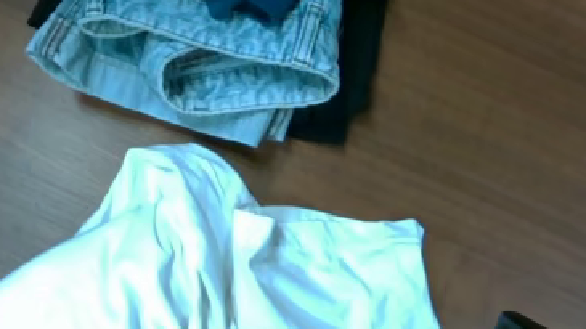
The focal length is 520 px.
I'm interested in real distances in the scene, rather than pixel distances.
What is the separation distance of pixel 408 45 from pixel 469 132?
0.303 ft

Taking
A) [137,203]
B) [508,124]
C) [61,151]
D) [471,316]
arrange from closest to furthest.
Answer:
1. [137,203]
2. [61,151]
3. [471,316]
4. [508,124]

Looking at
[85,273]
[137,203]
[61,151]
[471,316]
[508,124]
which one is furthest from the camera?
[508,124]

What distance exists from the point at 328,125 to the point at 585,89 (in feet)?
0.797

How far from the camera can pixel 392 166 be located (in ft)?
1.470

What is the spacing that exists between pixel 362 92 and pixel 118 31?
0.196 metres

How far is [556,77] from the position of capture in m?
0.489

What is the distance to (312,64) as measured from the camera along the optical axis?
1.207 feet

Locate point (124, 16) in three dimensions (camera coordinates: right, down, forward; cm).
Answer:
(-11.5, -10.1, 34.3)

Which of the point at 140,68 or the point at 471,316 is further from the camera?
the point at 471,316

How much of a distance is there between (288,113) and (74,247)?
18.7 centimetres

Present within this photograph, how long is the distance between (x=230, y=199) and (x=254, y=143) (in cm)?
4.6

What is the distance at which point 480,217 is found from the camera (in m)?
0.452

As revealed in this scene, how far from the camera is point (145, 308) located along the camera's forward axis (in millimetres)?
345

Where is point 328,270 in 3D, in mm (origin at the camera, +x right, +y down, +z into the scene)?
(26, 83, 415)

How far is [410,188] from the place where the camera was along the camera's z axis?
447 mm

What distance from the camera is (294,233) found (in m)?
0.417

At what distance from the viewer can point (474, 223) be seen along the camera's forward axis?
0.450 m

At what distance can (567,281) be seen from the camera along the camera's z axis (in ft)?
1.487

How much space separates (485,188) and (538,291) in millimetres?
92

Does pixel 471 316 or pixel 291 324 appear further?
pixel 471 316

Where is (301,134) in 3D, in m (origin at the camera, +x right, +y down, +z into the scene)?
(0.005, -0.025, 0.433)
